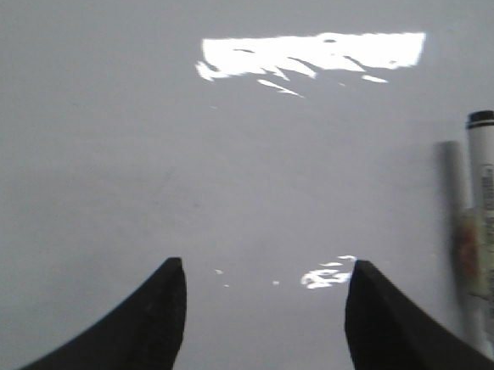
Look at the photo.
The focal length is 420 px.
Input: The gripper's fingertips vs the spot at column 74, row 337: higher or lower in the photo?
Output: higher
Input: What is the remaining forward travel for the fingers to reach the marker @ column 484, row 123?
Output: about 11.2 cm
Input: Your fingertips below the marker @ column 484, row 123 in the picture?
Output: yes
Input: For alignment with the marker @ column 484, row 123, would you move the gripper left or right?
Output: right
